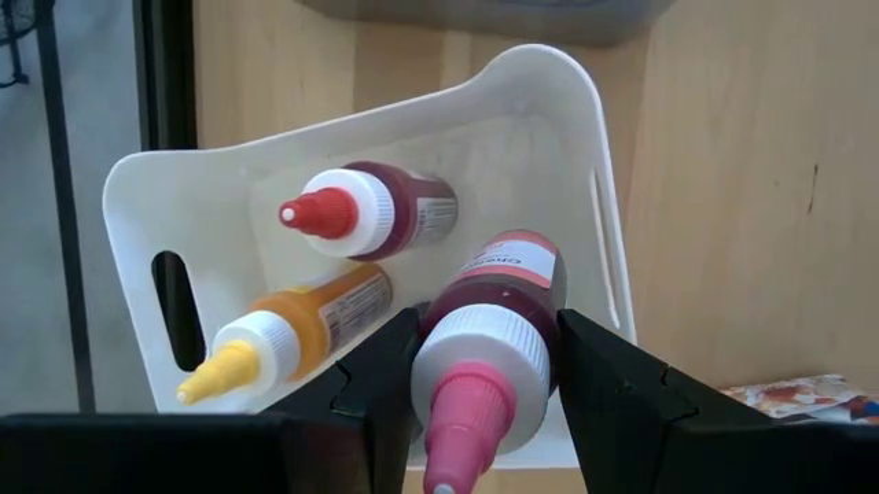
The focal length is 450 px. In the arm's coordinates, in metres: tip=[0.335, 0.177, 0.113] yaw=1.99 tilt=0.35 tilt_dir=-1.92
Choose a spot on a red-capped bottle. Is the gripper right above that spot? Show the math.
Red-capped bottle: pixel (367, 213)
Where the gripper would land: (484, 328)
Offset right in the image ≈ -0.038 m
Offset up in the image ≈ 0.028 m
Image right, in the arm's axes = (cos(yaw), sin(yaw)) = (cos(1.99), sin(1.99)) = (-0.407, 0.913)
Image up, in the arm's axes = (-sin(yaw), cos(yaw)) = (-0.913, -0.407)
Move = offset right · image right + offset up · image up = -0.038 · (-0.407, 0.913) + 0.028 · (-0.913, -0.407) = (-0.010, -0.046) m
Goal = tip + move = (0.335, 0.177) + (-0.010, -0.046) = (0.325, 0.131) m
Length of the move = √((-0.010)² + (-0.046)²) = 0.047 m
Lined up (within 0.02 m)? 0.047 ≥ 0.02, so no
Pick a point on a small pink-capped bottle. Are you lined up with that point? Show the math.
Small pink-capped bottle: pixel (489, 349)
Where the gripper would land: (484, 328)
Offset right in the image ≈ 0.006 m
Offset up in the image ≈ 0.005 m (measured in the arm's xy plane; from this camera angle, the point appears below the landing spot)
Image right, in the arm's axes = (cos(yaw), sin(yaw)) = (cos(1.99), sin(1.99)) = (-0.407, 0.913)
Image up, in the arm's axes = (-sin(yaw), cos(yaw)) = (-0.913, -0.407)
Move = offset right · image right + offset up · image up = 0.006 · (-0.407, 0.913) + 0.005 · (-0.913, -0.407) = (-0.007, 0.003) m
Goal = tip + move = (0.335, 0.177) + (-0.007, 0.003) = (0.328, 0.180) m
Length of the move = √((-0.007)² + 0.003²) = 0.008 m
Lined up (within 0.02 m)? 0.008 < 0.02, so yes
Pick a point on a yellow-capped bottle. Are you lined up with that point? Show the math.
Yellow-capped bottle: pixel (287, 336)
Where the gripper would land: (484, 328)
Offset right in the image ≈ -0.075 m
Offset up in the image ≈ -0.015 m
Image right, in the arm's axes = (cos(yaw), sin(yaw)) = (cos(1.99), sin(1.99)) = (-0.407, 0.913)
Image up, in the arm's axes = (-sin(yaw), cos(yaw)) = (-0.913, -0.407)
Move = offset right · image right + offset up · image up = -0.075 · (-0.407, 0.913) + (-0.015) · (-0.913, -0.407) = (0.044, -0.062) m
Goal = tip + move = (0.335, 0.177) + (0.044, -0.062) = (0.379, 0.115) m
Length of the move = √(0.044² + (-0.062)²) = 0.076 m
Lined up (within 0.02 m)? 0.076 ≥ 0.02, so no
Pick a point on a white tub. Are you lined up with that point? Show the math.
White tub: pixel (151, 192)
Where the gripper would land: (484, 328)
Offset right in the image ≈ -0.150 m
Offset up in the image ≈ 0.036 m
Image right, in the arm's axes = (cos(yaw), sin(yaw)) = (cos(1.99), sin(1.99)) = (-0.407, 0.913)
Image up, in the arm's axes = (-sin(yaw), cos(yaw)) = (-0.913, -0.407)
Move = offset right · image right + offset up · image up = -0.150 · (-0.407, 0.913) + 0.036 · (-0.913, -0.407) = (0.028, -0.152) m
Goal = tip + move = (0.335, 0.177) + (0.028, -0.152) = (0.363, 0.025) m
Length of the move = √(0.028² + (-0.152)²) = 0.155 m
Lined up (within 0.02 m)? 0.155 ≥ 0.02, so no
